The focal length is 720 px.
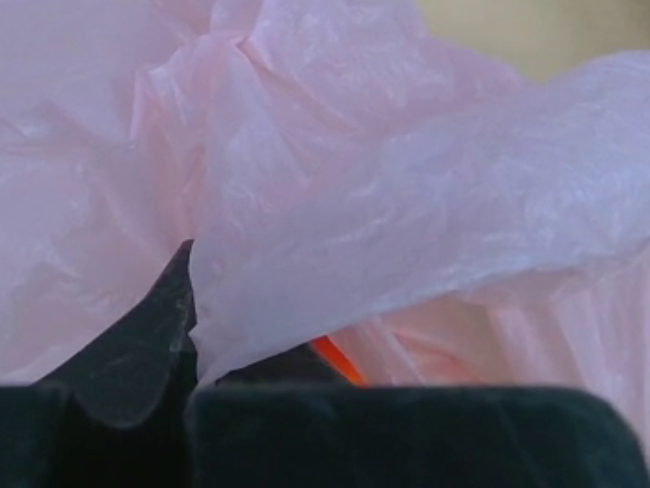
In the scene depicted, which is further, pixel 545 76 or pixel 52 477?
pixel 545 76

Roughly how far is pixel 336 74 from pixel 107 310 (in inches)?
3.47

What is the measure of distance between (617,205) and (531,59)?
0.301 metres

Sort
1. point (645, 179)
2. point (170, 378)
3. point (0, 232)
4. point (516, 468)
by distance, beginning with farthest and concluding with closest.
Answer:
point (0, 232) → point (645, 179) → point (170, 378) → point (516, 468)

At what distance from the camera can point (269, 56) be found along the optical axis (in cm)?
19.0

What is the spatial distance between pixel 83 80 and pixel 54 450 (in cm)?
18.0

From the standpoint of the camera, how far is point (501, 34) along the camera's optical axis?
0.385 metres

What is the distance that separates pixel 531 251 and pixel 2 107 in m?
0.159

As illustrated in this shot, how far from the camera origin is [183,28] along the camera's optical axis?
205 mm

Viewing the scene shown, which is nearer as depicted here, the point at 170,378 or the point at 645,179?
the point at 170,378

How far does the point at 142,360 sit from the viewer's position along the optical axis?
0.085 m

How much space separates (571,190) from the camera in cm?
10.7

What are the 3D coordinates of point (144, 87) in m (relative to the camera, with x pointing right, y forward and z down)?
(-0.050, 0.191, -0.043)

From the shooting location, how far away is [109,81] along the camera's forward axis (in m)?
0.198

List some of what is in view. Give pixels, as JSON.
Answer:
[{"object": "pink plastic bag", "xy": [387, 150]}]

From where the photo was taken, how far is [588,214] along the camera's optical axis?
0.108 m

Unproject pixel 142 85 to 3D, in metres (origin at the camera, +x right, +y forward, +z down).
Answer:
(-0.050, 0.192, -0.044)

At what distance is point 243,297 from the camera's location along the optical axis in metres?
0.109
